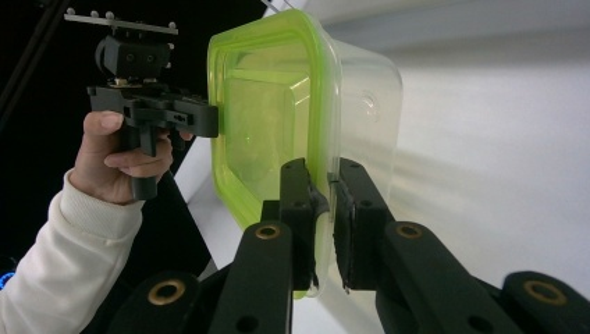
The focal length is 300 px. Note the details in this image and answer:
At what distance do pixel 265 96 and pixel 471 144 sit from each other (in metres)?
0.116

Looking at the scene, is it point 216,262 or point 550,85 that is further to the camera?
point 216,262

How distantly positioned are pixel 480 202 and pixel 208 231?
0.297m

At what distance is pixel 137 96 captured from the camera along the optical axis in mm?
245

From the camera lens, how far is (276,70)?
17.1cm

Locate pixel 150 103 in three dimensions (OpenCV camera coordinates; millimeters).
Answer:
(-112, -49, 236)

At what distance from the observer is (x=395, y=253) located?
6.2 cm

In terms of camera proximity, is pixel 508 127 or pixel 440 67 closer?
pixel 508 127

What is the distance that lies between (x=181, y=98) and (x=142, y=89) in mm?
39

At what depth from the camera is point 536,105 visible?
14.1 cm

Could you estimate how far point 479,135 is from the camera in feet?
0.511

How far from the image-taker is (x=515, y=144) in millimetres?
141

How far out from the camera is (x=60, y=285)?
32.4cm

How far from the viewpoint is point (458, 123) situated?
0.552 feet

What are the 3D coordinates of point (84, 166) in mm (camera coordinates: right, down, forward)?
(-199, 0, 285)

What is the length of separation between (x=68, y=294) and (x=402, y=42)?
1.367ft

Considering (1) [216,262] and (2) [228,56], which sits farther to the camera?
(1) [216,262]

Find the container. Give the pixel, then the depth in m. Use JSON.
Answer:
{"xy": [265, 118], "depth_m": 0.183}
